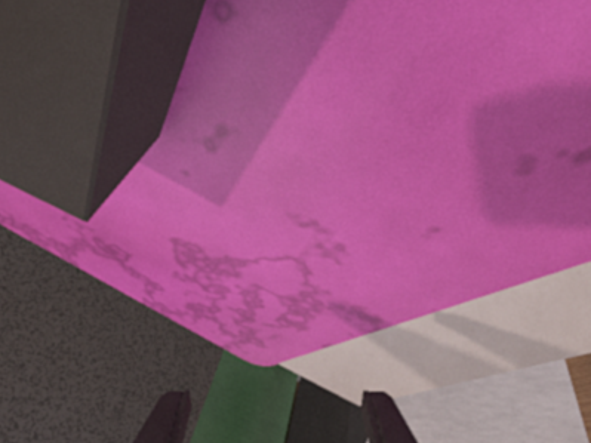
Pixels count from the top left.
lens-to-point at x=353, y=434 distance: 1.339 m
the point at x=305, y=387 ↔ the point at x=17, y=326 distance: 1.457 m
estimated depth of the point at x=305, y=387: 1.703 m
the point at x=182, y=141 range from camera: 0.117 m
